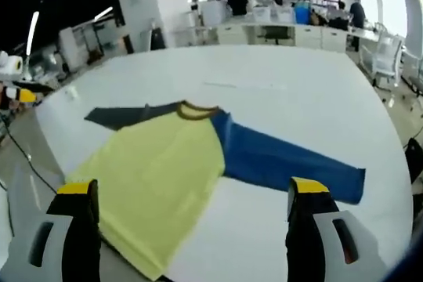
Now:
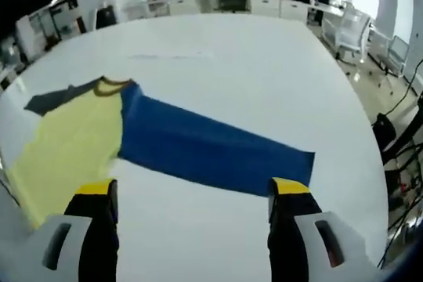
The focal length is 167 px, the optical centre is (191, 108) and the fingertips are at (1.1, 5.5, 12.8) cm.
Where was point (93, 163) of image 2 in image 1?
[197, 180]
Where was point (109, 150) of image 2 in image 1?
[214, 170]
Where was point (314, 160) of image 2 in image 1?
[365, 175]
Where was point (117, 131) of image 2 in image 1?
[217, 154]
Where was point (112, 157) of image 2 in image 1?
[218, 176]
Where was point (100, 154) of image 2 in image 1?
[204, 173]
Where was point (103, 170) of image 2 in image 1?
[209, 186]
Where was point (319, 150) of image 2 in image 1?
[368, 167]
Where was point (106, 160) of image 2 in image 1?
[214, 178]
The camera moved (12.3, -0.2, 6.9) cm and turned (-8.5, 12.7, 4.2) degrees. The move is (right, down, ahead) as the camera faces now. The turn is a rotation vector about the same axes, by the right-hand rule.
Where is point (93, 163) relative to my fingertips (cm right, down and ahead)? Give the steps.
In image 1: (197, 180)
Lens distortion: too large to triangulate
Estimated depth ≈ 24.1 cm
Right of the camera ≈ -17.0 cm
Down from the camera ≈ 9.5 cm
Offset = (right, down, depth) − fingertips = (-17.0, 9.5, 24.1) − (1.1, 5.5, 12.8) = (-18.1, 4.0, 11.3) cm
If I closed now, would that point be between the fingertips? no
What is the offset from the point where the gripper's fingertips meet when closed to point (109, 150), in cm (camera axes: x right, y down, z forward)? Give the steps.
In image 1: (214, 170)
Lens distortion: too large to triangulate
Estimated depth ≈ 25.8 cm
Right of the camera ≈ -14.4 cm
Down from the camera ≈ 7.4 cm
Offset = (right, down, depth) − fingertips = (-14.4, 7.4, 25.8) − (1.1, 5.5, 12.8) = (-15.5, 1.9, 13.0) cm
If I closed now, would that point be between the fingertips? no
